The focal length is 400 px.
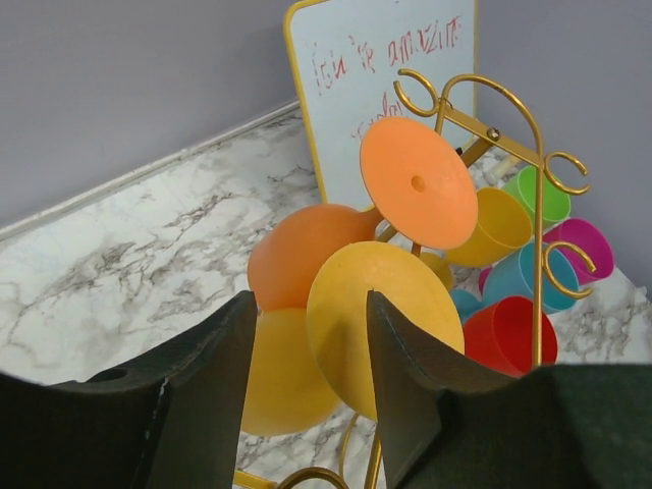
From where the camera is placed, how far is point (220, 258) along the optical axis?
0.515 meters

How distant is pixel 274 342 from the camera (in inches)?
8.85

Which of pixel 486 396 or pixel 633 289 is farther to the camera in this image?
pixel 633 289

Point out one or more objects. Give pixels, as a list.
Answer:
- yellow wine glass (387, 276)
- orange wine glass (418, 183)
- gold wire wine glass rack (509, 126)

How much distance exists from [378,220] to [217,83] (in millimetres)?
365

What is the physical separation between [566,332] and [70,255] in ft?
2.380

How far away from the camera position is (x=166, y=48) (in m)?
0.402

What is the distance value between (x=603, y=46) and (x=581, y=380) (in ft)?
2.582

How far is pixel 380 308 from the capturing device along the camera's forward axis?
0.122 m

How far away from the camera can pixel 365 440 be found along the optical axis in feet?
1.564

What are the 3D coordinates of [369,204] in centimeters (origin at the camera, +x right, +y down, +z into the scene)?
(5.9, -6.7, 59.4)

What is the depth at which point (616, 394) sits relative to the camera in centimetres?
3.2

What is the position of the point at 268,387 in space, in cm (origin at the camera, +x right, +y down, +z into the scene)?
(-3.4, 7.6, 21.9)

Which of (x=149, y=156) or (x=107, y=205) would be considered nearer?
(x=107, y=205)

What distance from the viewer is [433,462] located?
6.3 centimetres

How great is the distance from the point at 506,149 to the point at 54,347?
0.467m

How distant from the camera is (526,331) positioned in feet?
1.465

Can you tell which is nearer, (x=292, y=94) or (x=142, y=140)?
(x=142, y=140)
